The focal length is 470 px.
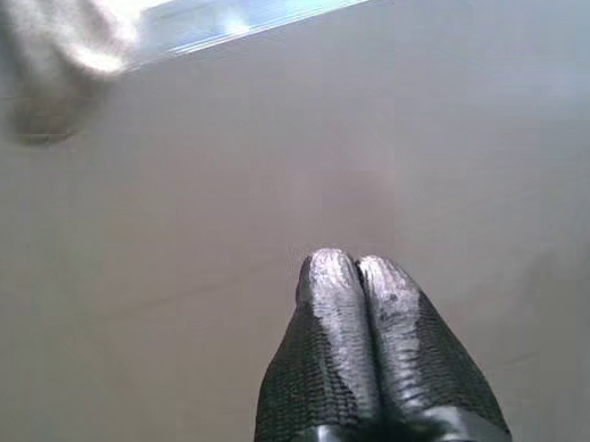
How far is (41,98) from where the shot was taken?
1.413 feet

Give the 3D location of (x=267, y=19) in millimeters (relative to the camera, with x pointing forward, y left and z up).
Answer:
(423, 25, 183)

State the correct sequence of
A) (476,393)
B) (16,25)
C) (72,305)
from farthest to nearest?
1. (72,305)
2. (16,25)
3. (476,393)

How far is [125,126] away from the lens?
17.40 inches

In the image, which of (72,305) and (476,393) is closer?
(476,393)

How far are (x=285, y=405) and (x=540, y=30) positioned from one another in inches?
19.91

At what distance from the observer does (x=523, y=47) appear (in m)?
0.45

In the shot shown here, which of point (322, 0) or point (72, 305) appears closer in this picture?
point (322, 0)

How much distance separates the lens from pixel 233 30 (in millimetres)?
424

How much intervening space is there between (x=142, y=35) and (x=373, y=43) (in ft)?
0.69

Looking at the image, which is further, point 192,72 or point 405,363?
point 192,72

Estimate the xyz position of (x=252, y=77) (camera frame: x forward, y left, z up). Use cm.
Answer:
(43.8, 3.9, 13.4)

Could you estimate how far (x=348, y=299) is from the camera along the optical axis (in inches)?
2.84

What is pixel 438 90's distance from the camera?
1.499ft

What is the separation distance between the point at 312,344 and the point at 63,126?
443mm

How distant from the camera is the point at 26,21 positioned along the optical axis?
41.3cm

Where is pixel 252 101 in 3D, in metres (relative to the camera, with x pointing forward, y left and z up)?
(0.445, 0.040, 0.113)

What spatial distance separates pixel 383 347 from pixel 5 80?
47.3cm

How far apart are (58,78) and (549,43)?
47.2cm

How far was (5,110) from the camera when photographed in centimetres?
43.4

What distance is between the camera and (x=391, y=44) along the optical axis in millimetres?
438

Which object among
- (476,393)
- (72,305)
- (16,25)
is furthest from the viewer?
(72,305)

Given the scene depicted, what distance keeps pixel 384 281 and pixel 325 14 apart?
402 mm
